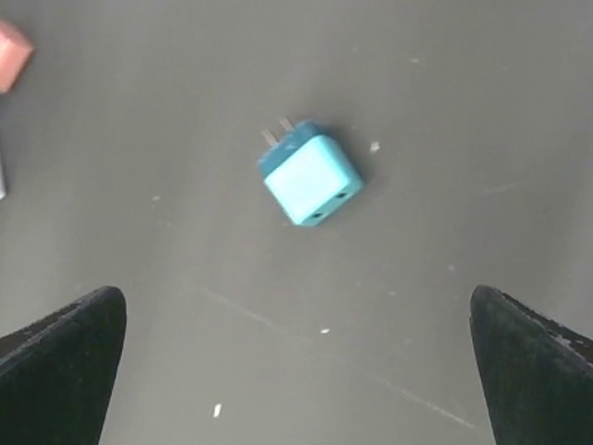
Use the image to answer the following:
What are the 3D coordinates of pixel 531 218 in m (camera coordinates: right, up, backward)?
(0.116, 0.002, -0.281)

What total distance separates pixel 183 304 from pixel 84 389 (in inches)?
10.01

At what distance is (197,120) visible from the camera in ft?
1.240

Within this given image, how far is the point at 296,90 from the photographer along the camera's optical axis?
13.61 inches

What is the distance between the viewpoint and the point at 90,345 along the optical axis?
0.125 m

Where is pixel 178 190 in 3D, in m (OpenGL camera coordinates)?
(-0.077, 0.021, -0.382)

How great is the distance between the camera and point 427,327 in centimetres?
30.1

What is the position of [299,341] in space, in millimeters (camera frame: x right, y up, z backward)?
(2, -69, -335)

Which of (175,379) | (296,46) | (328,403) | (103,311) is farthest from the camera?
(175,379)

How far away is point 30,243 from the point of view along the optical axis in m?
0.443

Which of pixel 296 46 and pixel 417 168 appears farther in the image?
pixel 296 46

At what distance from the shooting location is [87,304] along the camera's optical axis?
126mm

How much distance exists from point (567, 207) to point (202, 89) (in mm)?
233

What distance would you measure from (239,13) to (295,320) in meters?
0.196

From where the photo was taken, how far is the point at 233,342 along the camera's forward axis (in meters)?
0.355

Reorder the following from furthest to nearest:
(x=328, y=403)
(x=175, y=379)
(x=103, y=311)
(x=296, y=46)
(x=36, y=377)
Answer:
(x=175, y=379) > (x=296, y=46) > (x=328, y=403) > (x=103, y=311) > (x=36, y=377)

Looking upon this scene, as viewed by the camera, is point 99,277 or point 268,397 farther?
point 99,277

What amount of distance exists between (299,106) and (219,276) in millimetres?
115

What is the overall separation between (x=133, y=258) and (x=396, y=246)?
186mm

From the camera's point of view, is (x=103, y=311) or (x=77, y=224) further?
(x=77, y=224)

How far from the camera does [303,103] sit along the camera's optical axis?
13.51 inches

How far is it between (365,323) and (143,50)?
243 millimetres

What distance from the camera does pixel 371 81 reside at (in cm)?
32.4
